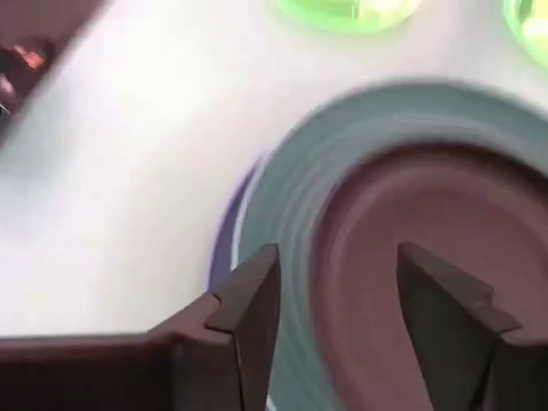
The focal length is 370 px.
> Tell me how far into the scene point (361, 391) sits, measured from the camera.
7.1 inches.
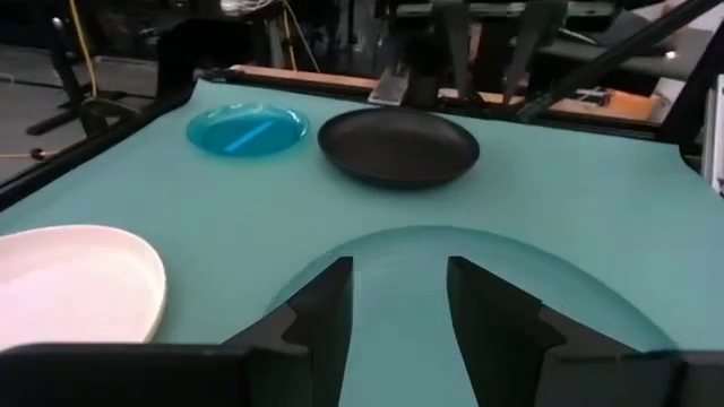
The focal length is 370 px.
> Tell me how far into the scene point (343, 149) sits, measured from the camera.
17.7 inches.
